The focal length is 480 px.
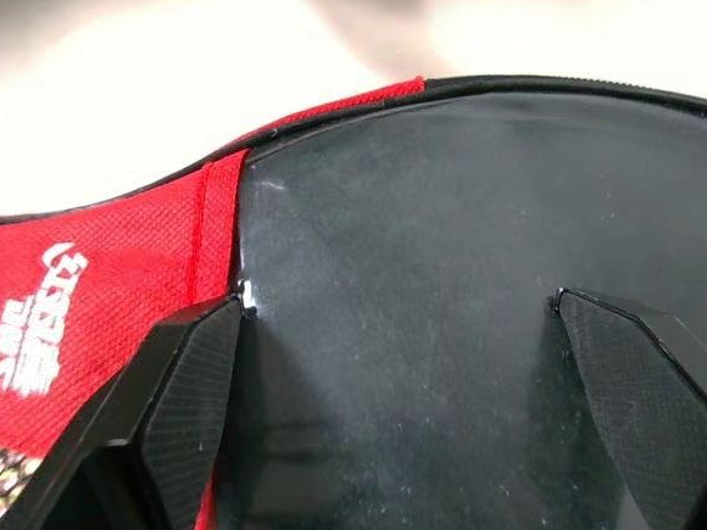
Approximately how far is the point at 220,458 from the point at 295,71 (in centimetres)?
11.2

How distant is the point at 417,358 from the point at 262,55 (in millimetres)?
107

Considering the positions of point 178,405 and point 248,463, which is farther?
point 248,463

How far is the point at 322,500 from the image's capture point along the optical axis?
0.091 meters

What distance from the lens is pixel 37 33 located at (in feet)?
0.501

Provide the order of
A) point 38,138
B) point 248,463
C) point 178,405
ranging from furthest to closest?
point 38,138 → point 248,463 → point 178,405

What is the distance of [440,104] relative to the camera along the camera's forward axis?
124mm

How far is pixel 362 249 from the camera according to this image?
10.8cm

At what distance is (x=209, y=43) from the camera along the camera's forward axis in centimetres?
15.2

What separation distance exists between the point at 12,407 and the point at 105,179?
0.209 feet

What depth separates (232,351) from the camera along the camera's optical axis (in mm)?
93

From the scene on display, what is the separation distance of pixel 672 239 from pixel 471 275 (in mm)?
49

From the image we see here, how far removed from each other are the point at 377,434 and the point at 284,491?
0.82 inches

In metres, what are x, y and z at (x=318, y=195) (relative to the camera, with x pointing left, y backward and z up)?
(0.008, -0.112, 0.016)

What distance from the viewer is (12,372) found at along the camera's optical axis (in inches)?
3.69

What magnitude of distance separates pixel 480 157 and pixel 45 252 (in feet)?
0.339

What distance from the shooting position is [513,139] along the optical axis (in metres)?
0.121

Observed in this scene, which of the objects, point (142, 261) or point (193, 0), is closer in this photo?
point (142, 261)

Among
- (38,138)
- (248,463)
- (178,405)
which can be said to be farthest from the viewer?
(38,138)

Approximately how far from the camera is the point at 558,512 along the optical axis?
9.1 cm

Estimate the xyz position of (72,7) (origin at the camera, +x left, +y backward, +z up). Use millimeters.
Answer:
(93, -158, 85)

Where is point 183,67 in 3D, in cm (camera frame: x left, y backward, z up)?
(5.2, -14.7, 6.1)
